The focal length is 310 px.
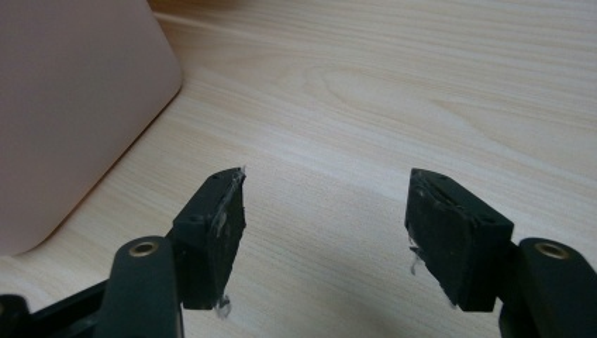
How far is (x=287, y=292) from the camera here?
0.134 meters

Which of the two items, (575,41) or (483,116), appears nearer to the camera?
(483,116)

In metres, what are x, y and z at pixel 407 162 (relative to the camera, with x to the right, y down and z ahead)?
(0.058, -0.003, 0.161)

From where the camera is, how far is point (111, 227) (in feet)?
0.525

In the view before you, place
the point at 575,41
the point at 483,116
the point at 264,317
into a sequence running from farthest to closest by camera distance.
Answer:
the point at 575,41, the point at 483,116, the point at 264,317

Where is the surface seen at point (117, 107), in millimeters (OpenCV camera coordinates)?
(-99, -33, 167)

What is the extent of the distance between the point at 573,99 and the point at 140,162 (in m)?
0.250

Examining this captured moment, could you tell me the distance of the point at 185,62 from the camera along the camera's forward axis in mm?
223

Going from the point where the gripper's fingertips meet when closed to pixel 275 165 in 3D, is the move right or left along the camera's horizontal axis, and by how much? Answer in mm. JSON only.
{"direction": "left", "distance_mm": 21}

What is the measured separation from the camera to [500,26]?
20.6cm

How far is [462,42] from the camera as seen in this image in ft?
0.663

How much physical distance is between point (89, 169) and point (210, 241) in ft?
0.443

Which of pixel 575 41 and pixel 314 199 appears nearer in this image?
pixel 314 199

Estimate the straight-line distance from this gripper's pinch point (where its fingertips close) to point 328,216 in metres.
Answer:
0.042

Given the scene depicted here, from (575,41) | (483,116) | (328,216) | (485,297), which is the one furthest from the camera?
(575,41)

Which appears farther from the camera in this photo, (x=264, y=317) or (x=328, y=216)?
(x=328, y=216)

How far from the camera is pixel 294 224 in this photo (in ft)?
0.492

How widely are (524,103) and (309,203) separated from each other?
13.5 cm

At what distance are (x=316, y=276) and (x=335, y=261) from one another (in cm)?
1.1

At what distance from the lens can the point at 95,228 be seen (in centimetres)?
16.1

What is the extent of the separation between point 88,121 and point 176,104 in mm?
57

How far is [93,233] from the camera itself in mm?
160

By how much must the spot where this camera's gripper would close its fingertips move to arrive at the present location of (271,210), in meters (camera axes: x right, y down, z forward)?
(-0.022, 0.015, 0.043)

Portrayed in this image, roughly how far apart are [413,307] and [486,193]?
0.218 feet

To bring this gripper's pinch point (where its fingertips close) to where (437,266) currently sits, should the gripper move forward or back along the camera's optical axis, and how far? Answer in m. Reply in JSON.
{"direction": "back", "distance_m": 0.030}

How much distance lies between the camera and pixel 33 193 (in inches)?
5.65

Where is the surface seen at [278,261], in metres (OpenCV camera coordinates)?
(-0.009, 0.043, 0.142)
